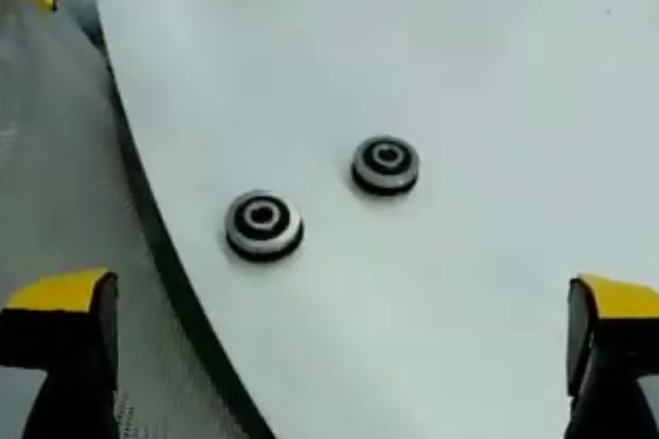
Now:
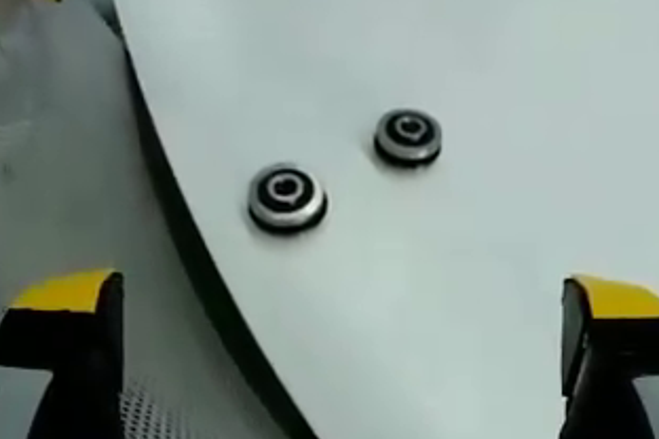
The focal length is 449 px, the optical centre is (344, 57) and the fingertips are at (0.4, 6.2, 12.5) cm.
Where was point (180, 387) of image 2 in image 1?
[161, 400]
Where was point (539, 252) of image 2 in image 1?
[524, 272]
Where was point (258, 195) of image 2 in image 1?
[235, 221]
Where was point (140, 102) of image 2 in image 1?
[121, 118]
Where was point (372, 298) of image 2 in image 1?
[347, 324]
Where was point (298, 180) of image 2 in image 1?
[274, 207]
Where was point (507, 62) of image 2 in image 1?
[491, 85]
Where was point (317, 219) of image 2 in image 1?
[294, 246]
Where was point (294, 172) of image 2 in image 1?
[270, 199]
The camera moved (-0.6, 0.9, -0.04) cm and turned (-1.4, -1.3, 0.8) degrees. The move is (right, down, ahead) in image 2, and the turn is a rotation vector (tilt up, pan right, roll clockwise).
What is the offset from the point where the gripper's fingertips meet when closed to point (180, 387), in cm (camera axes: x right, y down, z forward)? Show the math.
In image 1: (161, 400)
Lens distortion: too large to triangulate
Depth ≈ 13.2 cm
Right of the camera ≈ -6.4 cm
Down from the camera ≈ 12.9 cm
From the fingertips = (right, down, depth) - fingertips = (-6.4, 12.9, 13.2) - (0.4, 6.2, 12.5) = (-6.8, 6.7, 0.7) cm
If I closed now, would that point be between the fingertips? no
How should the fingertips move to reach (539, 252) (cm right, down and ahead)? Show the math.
In image 1: (524, 272)
Lens distortion: too large to triangulate
Depth ≈ 21.2 cm
Right of the camera ≈ 10.6 cm
Down from the camera ≈ 10.7 cm
From the fingertips = (right, down, depth) - fingertips = (10.6, 10.7, 21.2) - (0.4, 6.2, 12.5) = (10.2, 4.5, 8.7) cm
If I closed now, would that point be between the fingertips? no
